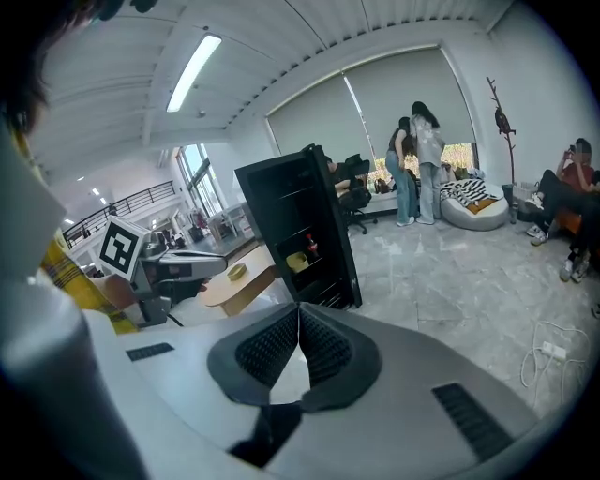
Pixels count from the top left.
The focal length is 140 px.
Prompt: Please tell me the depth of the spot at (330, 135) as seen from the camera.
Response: The depth is 221 centimetres.

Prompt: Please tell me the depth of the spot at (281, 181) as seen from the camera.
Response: The depth is 80 centimetres.

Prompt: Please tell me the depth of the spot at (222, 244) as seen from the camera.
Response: The depth is 347 centimetres.

